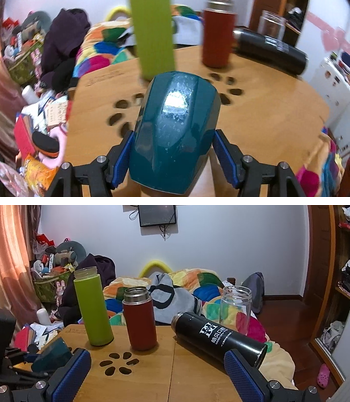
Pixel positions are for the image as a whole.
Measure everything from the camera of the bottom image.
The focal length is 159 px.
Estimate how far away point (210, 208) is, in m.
1.460
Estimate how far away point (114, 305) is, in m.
0.850
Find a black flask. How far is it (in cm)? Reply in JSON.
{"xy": [219, 338], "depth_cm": 25.4}
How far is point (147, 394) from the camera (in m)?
0.223
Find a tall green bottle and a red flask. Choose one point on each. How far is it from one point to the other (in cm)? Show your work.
Tall green bottle: pixel (93, 307), depth: about 32.9 cm
Red flask: pixel (140, 319), depth: about 30.6 cm
Difference in the image plane: about 11.1 cm
Depth difference = 32.9 - 30.6 = 2.3 cm
Total distance = sqrt(difference in the image plane^2 + depth difference^2) = sqrt(11.1^2 + 2.3^2) = 11.3 cm
